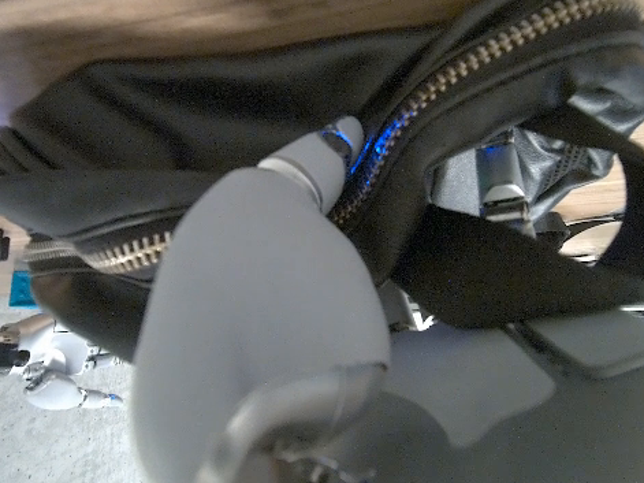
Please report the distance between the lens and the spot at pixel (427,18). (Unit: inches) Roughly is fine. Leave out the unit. 4
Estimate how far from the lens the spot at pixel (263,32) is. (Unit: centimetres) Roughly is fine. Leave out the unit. 11
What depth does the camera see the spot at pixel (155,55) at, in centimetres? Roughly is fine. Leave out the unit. 11
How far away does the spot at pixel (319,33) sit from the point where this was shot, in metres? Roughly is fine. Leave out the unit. 0.11
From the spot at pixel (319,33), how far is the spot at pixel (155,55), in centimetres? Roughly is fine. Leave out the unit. 6
